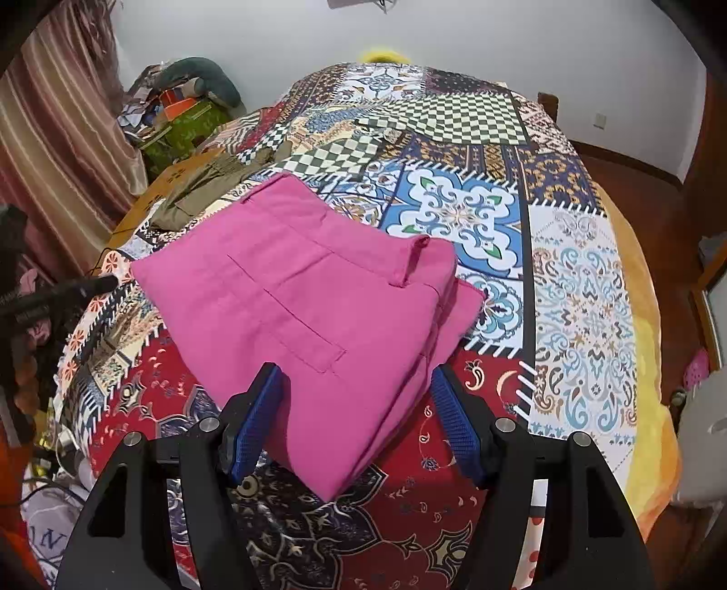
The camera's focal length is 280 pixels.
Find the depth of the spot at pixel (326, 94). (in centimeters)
53.1 cm
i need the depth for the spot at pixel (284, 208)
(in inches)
8.1 in
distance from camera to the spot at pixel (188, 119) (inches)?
44.2 in
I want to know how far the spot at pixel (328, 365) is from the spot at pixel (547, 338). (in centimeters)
14.8 cm
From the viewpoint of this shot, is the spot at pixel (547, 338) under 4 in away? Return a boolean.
False
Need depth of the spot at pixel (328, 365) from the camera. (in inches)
4.9 in
